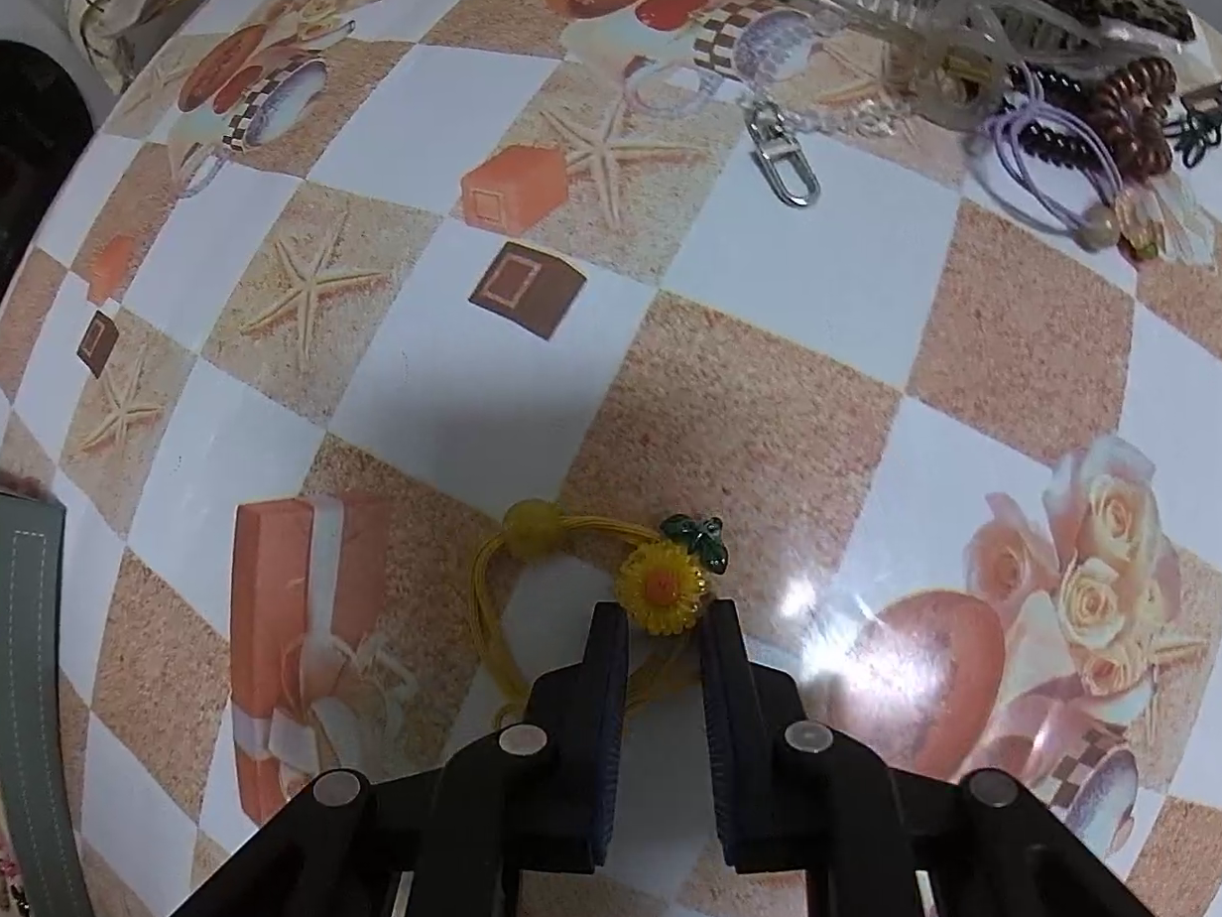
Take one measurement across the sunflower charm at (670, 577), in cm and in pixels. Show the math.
Real size ≈ 1.8 cm
Opposite edges: (636, 623), (689, 553)
Size in the image = √((689 − 636)² + (623 − 553)²) = 88 px
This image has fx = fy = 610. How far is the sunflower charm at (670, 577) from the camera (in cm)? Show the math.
Distance from the camera = focal length × real size / size in the image = 610 × 1.8 / 88 = 12.5 cm
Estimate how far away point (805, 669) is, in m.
0.126
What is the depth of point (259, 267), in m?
0.152
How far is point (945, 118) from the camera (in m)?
0.149
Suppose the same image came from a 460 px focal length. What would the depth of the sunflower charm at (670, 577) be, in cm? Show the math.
Distance from the camera = focal length × real size / size in the image = 460 × 1.8 / 88 = 9.4 cm
